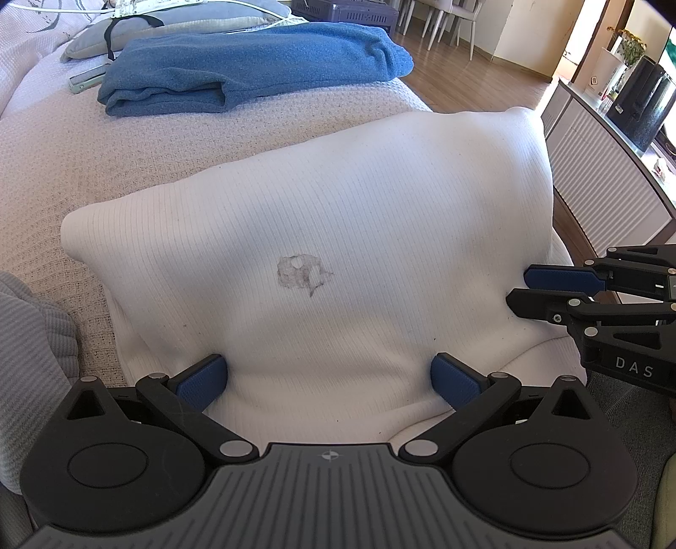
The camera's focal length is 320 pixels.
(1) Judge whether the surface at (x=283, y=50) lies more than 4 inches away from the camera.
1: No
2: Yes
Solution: 2
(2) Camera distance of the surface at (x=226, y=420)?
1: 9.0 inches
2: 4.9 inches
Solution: 2
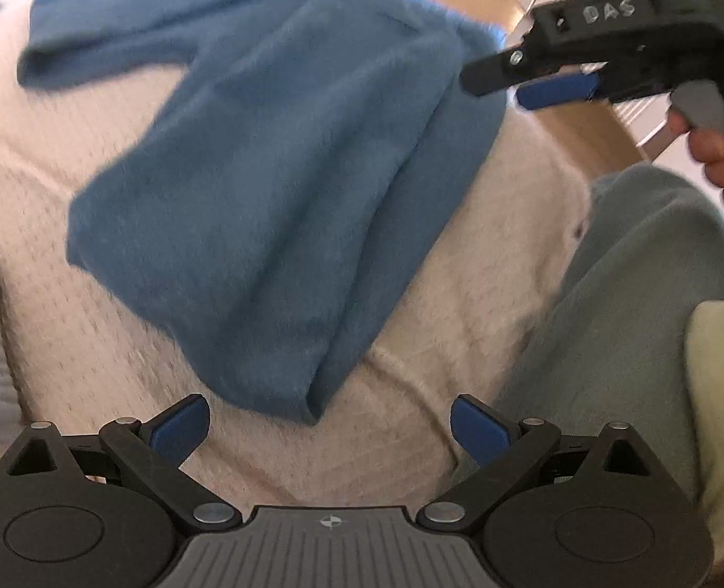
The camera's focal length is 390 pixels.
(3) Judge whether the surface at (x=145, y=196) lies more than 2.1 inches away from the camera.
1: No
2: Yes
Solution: 2
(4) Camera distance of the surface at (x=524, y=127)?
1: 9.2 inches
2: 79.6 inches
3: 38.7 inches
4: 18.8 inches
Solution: 1
